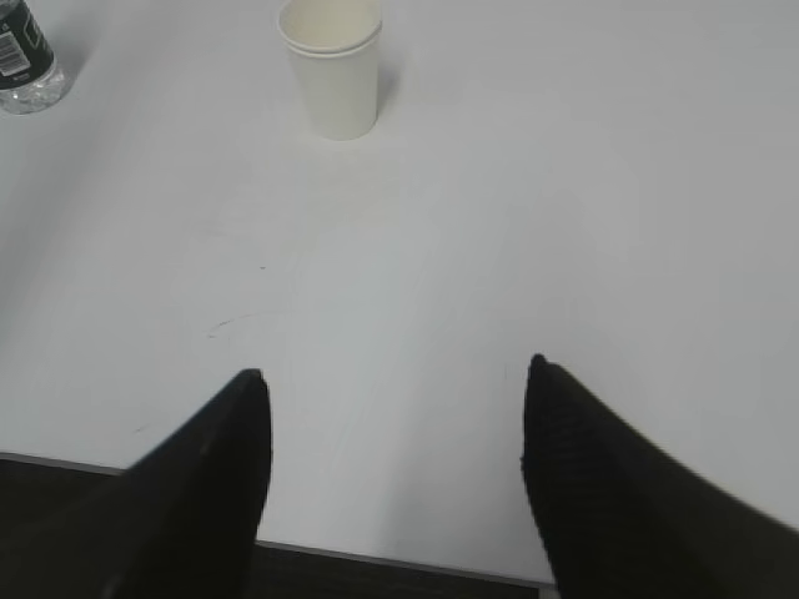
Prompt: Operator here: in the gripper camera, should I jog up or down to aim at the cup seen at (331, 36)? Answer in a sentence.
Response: In the camera picture, the jaws need to travel toward the cup seen at (331, 36) by going up.

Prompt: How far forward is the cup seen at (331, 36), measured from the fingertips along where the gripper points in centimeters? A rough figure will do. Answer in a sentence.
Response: For the fingertips to be even with the cup seen at (331, 36), the arm must advance 40 centimetres.

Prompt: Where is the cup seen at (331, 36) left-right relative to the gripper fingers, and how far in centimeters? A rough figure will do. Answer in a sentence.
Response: Centering the tool tip on the cup seen at (331, 36) calls for a sideways translation of 4 centimetres left.

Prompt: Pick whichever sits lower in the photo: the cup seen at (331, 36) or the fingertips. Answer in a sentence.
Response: The fingertips are lower in the photo.

